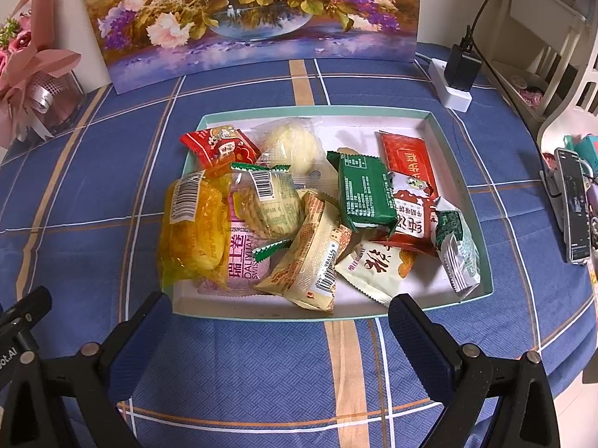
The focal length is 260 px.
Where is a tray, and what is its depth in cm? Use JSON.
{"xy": [340, 126], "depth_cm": 30.4}
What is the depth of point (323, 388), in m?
0.176
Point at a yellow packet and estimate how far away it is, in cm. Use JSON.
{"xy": [196, 219], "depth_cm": 18.3}
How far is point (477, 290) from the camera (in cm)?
18.4
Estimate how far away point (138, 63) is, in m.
0.377
